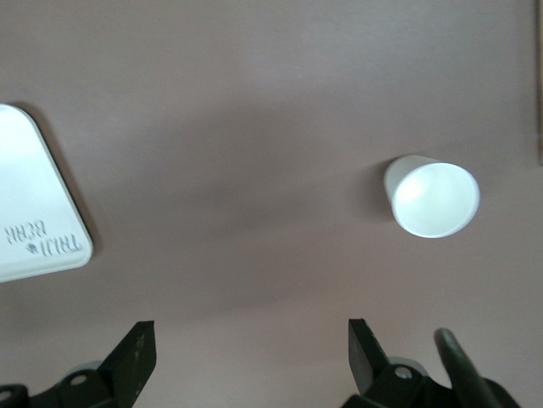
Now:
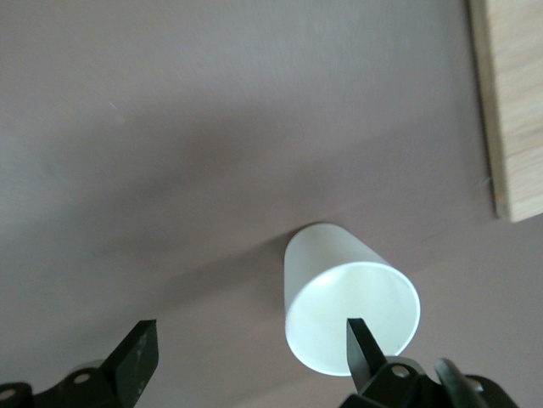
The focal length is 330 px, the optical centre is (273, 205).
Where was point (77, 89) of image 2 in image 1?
[277, 55]
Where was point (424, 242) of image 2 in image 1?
[483, 177]
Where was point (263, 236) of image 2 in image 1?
[372, 160]
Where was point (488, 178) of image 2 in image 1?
[538, 134]
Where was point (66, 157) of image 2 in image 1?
[261, 96]
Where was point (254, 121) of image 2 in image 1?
[379, 82]
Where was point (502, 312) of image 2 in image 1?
[539, 240]
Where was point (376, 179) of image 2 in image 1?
[454, 128]
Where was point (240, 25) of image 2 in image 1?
[381, 21]
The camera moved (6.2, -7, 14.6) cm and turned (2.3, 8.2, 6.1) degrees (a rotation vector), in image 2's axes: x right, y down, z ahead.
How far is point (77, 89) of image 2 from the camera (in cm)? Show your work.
Same point in image 1: (277, 55)
Lens distortion: small
Corrected for the turn = (277, 55) rotated by (-2.3, -8.2, -6.1) degrees = (215, 72)
Shift in x = 215 - 77 = 138 px
Pixels from centre = 215 - 273 = -58 px
Depth = (focal length * move right - pixels from centre * move ahead) / shift = (330 * 6.2 - (-58) * 14.6) / 138 = (2046 - (-846.8)) / 138 = 2892.8 / 138 = 21.0 cm
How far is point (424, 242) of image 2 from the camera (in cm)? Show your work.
Same point in image 1: (483, 177)
Lens distortion: small
Corrected for the turn = (483, 177) rotated by (-2.3, -8.2, -6.1) degrees = (418, 174)
Shift in y = 174 - 242 = -68 px
Pixels from centre = 174 - 205 = -31 px
Depth = (focal length * move down - pixels from centre * move ahead) / shift = (330 * (-7) - (-31) * 14.6) / (-68) = (-2310 - (-452.6)) / (-68) = -1857.4 / (-68) = 27.3 cm
